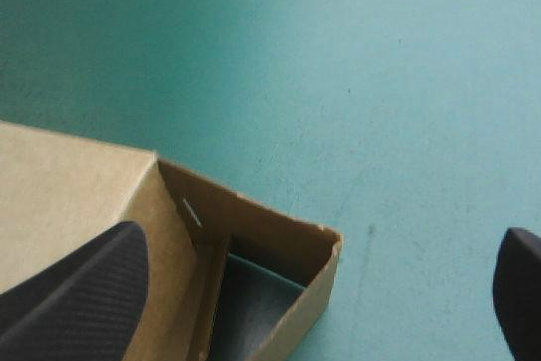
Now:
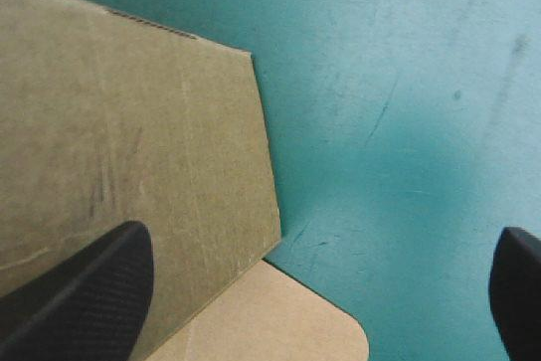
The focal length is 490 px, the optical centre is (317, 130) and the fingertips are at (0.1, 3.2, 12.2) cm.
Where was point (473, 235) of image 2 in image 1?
[361, 355]
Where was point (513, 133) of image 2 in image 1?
[375, 283]
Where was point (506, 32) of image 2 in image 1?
[363, 223]
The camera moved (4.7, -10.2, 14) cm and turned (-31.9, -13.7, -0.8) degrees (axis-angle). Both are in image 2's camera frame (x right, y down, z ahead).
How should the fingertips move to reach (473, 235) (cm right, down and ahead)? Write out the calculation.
Same point in image 1: (361, 355)
Lens distortion: small
With the camera's turn undone = (361, 355) rotated by (31.9, 13.7, 0.8) degrees = (476, 71)
Parallax in y = 71 − 235 = -164 px
Pixels from centre = 71 − 130 = -59 px
Depth = (focal length × move down − pixels from centre × move ahead) ÷ parallax = (490 × (-10.2) − (-59) × 14) ÷ (-164) = (-4998 − (-826)) ÷ (-164) = -4172 ÷ (-164) = 25.4 cm
Right of the camera = (x − centre x) × depth ÷ focal length = (473 − 317) × 25.4 ÷ 490 = 8.1 cm
Down from the camera = (y − centre y) × depth ÷ focal length = (235 − 130) × 25.4 ÷ 490 = 5.4 cm
From the fingertips = (right, down, depth) − fingertips = (8.1, 5.4, 25.4) − (0.1, 3.2, 12.2) = (8.0, 2.2, 13.2) cm
Would closing now pinch that exact spot? no
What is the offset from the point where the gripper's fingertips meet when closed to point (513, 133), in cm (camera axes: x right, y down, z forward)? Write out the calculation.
Same point in image 1: (375, 283)
Lens distortion: small
With the camera's turn undone = (375, 283) rotated by (31.9, 13.7, 0.8) degrees = (501, 4)
Parallax in y = 4 − 133 = -129 px
Pixels from centre = 4 − 130 = -126 px
Depth = (focal length × move down − pixels from centre × move ahead) ÷ parallax = (490 × (-10.2) − (-126) × 14) ÷ (-129) = (-4998 − (-1764)) ÷ (-129) = -3234 ÷ (-129) = 25.1 cm
Right of the camera = (x − centre x) × depth ÷ focal length = (513 − 317) × 25.1 ÷ 490 = 10.0 cm
Down from the camera = (y − centre y) × depth ÷ focal length = (133 − 130) × 25.1 ÷ 490 = 0.2 cm
From the fingertips = (right, down, depth) − fingertips = (10.0, 0.2, 25.1) − (0.1, 3.2, 12.2) = (9.9, -3.0, 12.9) cm
Would closing now pinch that exact spot? no
